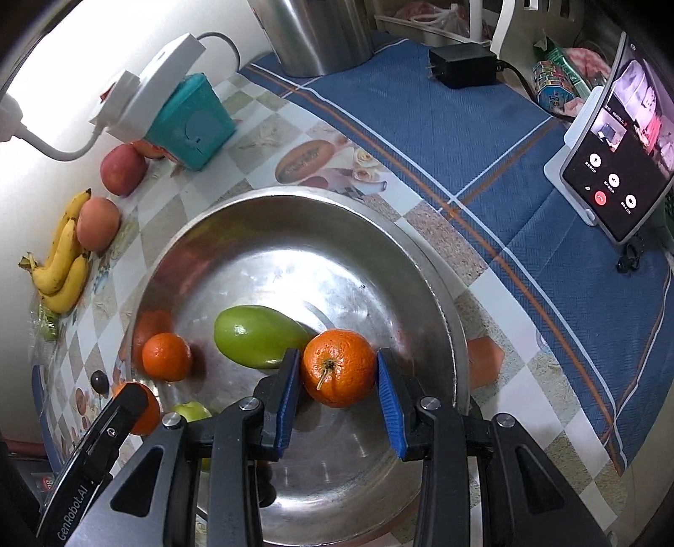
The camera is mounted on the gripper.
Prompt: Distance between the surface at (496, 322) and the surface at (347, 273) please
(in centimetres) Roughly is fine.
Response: 10

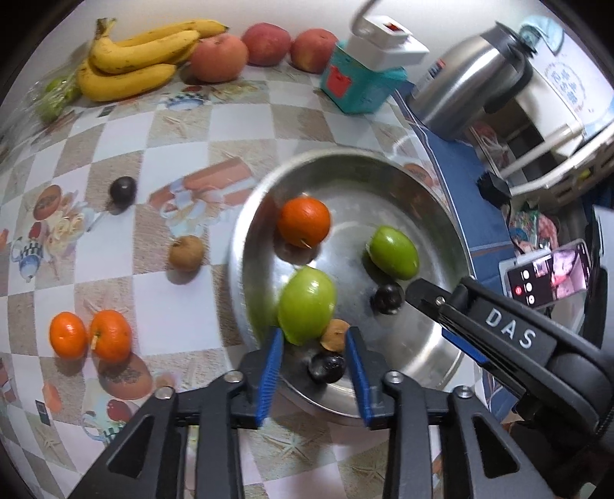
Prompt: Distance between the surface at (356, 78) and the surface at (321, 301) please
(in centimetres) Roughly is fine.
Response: 25

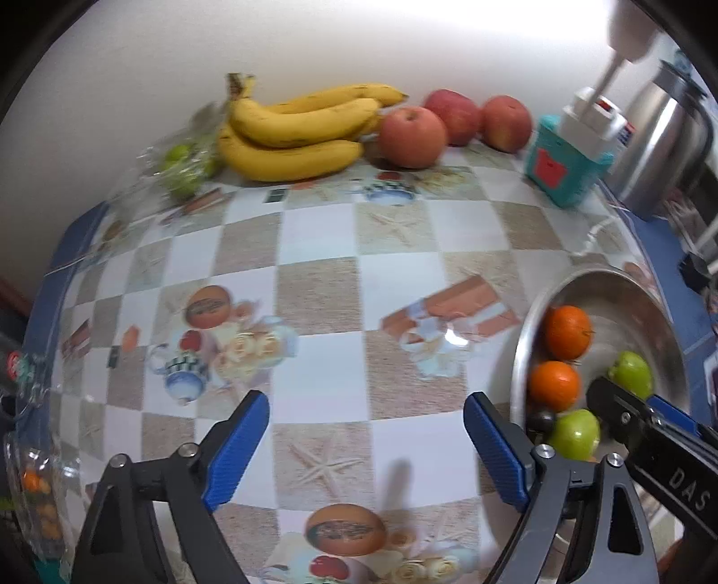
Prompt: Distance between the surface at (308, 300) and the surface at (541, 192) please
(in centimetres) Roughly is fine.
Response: 28

